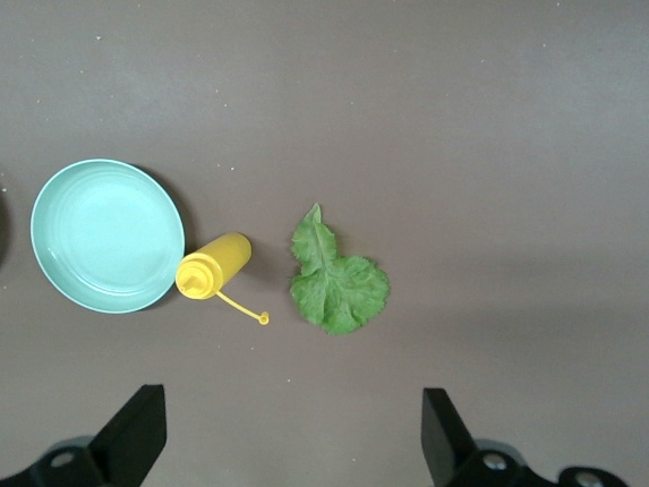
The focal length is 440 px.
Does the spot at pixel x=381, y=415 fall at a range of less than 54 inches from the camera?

yep

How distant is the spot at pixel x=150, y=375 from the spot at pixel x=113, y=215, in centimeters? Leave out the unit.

22.8

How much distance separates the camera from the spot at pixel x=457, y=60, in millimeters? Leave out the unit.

510

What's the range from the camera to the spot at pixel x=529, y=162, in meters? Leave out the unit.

0.529

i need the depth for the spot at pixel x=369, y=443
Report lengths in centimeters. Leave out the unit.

61.8

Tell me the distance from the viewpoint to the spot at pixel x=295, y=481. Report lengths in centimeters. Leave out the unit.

63.7

